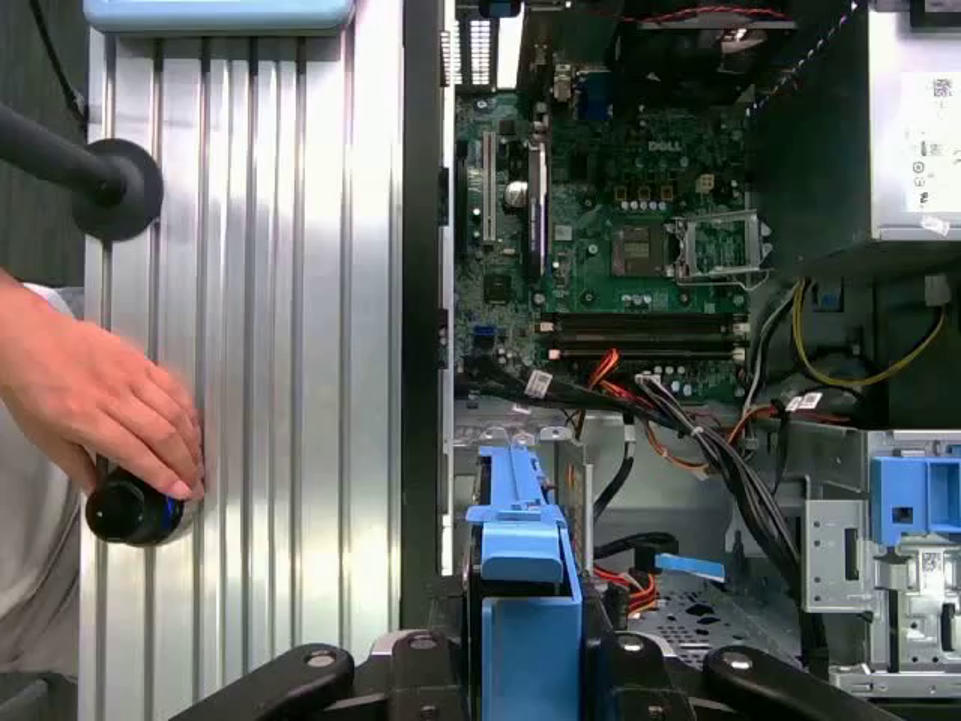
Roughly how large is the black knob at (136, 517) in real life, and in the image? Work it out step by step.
Real span ≈ 6.5 cm
Edge pixels: (92, 494), (173, 536)
Span in the image = √((173 - 92)² + (536 - 494)²) = 91 px
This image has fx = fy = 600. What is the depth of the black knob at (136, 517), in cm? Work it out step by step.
Depth = focal length × real span / span in the image = 600 × 6.5 / 91 = 42.9 cm
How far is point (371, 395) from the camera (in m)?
0.480
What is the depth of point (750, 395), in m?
0.452
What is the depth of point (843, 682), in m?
0.312
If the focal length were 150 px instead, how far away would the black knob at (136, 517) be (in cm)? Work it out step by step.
Depth = focal length × real span / span in the image = 150 × 6.5 / 91 = 10.7 cm
